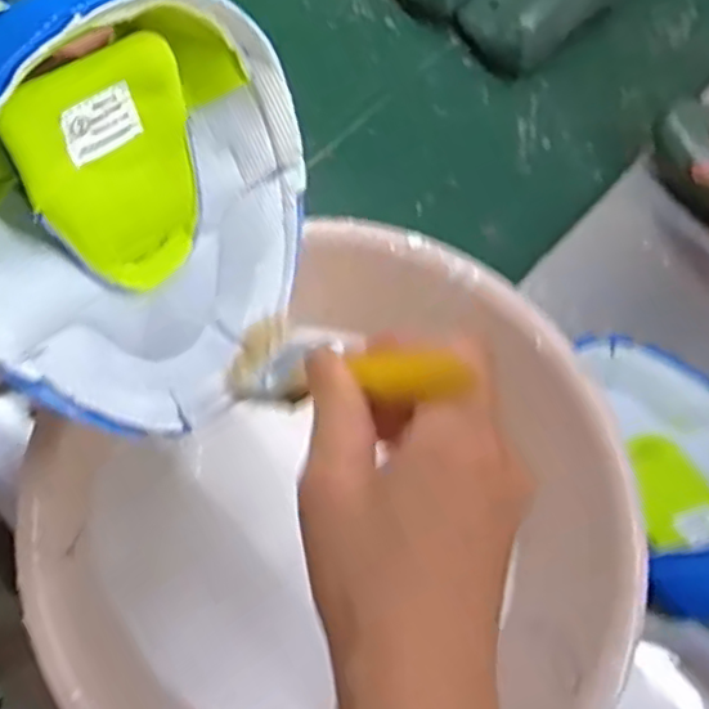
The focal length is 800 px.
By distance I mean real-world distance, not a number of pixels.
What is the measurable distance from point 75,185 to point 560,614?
12.99 inches

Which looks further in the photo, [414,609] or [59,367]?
[59,367]

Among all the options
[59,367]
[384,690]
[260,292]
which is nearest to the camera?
[384,690]

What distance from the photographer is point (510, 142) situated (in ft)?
2.268

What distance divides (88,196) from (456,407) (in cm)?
16.7

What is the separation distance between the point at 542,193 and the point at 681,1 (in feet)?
0.837

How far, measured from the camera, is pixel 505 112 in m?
0.701

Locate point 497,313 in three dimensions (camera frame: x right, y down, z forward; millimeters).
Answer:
(77, -26, 466)

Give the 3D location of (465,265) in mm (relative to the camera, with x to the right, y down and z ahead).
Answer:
(60, -53, 468)

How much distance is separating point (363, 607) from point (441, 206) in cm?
44.9

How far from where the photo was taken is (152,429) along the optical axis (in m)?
0.345

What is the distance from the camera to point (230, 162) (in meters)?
0.367

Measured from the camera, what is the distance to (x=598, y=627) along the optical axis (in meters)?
0.421

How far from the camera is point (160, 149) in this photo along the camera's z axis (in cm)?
32.8

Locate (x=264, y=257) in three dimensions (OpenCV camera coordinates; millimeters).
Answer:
(-46, -48, 384)

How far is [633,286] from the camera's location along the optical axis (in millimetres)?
799

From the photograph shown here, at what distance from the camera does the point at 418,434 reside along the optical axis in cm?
27.2

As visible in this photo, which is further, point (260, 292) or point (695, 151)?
point (695, 151)

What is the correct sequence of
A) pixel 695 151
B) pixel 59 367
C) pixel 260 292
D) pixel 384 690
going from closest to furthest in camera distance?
pixel 384 690, pixel 59 367, pixel 260 292, pixel 695 151

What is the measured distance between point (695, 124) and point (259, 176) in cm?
42.5

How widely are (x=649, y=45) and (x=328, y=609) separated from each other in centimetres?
68.1

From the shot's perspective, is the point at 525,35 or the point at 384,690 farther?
the point at 525,35

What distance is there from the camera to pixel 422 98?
687mm
